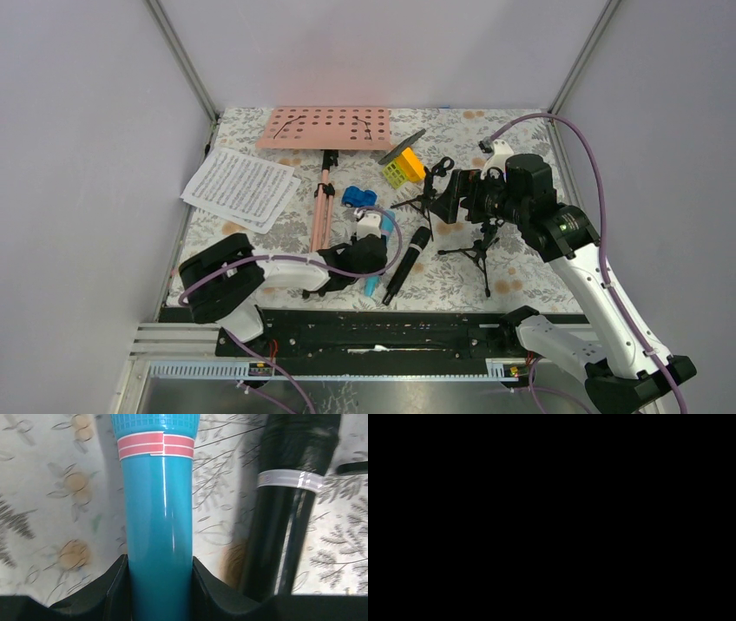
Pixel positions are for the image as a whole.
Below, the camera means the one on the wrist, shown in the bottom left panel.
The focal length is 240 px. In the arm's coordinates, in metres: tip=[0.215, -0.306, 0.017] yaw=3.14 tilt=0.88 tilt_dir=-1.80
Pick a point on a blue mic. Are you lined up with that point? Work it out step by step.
Blue mic: at (161, 502)
Going straight down, the gripper lands at: (161, 557)
Error right in the image ≈ -0.011 m
Error up in the image ≈ 0.030 m
Image right, in the arm's axes = (cos(yaw), sin(yaw)) = (cos(3.14), sin(3.14)) = (-1.000, 0.002)
Image up, in the arm's axes = (-sin(yaw), cos(yaw)) = (-0.002, -1.000)
Move = error right * image right + error up * image up = -0.011 * (-1.000, 0.002) + 0.030 * (-0.002, -1.000) = (0.011, -0.030) m
New position = tip + move = (0.215, -0.306) + (0.011, -0.030) = (0.226, -0.336) m
Distance to move = sqrt(0.011^2 + (-0.030)^2) = 0.032 m
Lined up (within 0.02 m)? 0.032 >= 0.02, so no
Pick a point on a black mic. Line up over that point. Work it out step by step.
Black mic: at (291, 491)
Going straight down, the gripper lands at: (161, 557)
Error right in the image ≈ 0.071 m
Error up in the image ≈ 0.040 m
Image right, in the arm's axes = (cos(yaw), sin(yaw)) = (cos(3.14), sin(3.14)) = (-1.000, 0.002)
Image up, in the arm's axes = (-sin(yaw), cos(yaw)) = (-0.002, -1.000)
Move = error right * image right + error up * image up = 0.071 * (-1.000, 0.002) + 0.040 * (-0.002, -1.000) = (-0.071, -0.040) m
New position = tip + move = (0.215, -0.306) + (-0.071, -0.040) = (0.144, -0.346) m
Distance to move = sqrt((-0.071)^2 + (-0.040)^2) = 0.081 m
Lined up before moving (within 0.02 m)? 0.081 >= 0.02, so no
